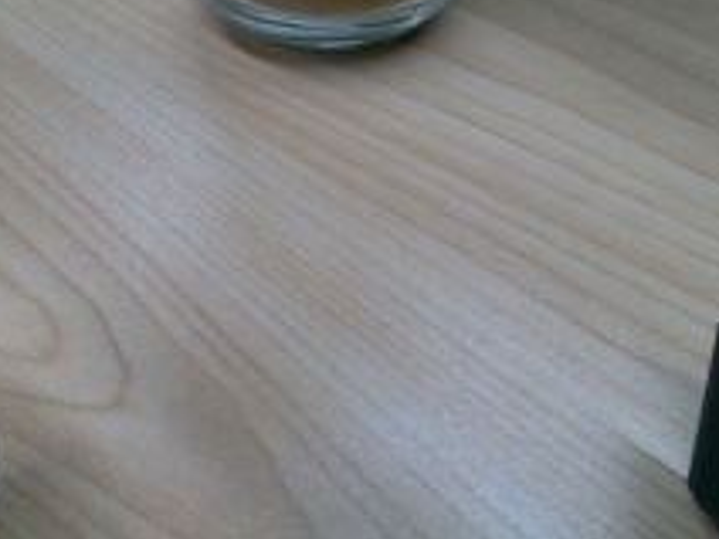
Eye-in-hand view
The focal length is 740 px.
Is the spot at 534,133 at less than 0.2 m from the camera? yes
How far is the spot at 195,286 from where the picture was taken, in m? 0.124 m
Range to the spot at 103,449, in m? 0.104 m
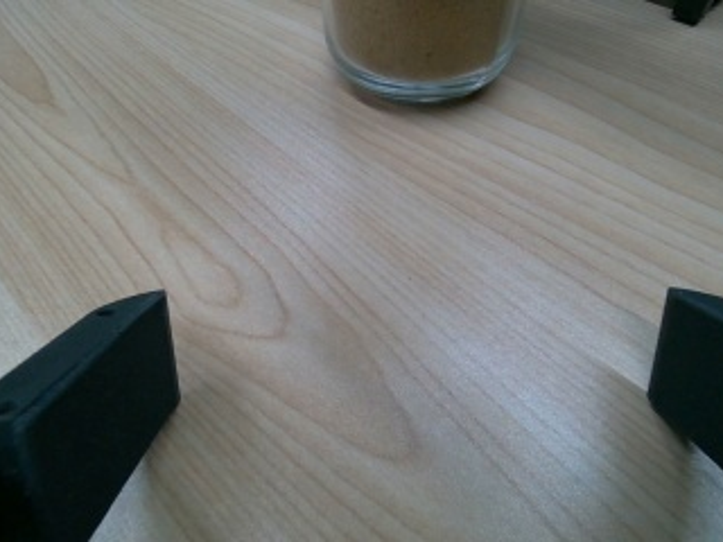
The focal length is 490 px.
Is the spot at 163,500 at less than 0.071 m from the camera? no
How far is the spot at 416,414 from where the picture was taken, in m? 0.103 m
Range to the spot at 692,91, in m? 0.169 m
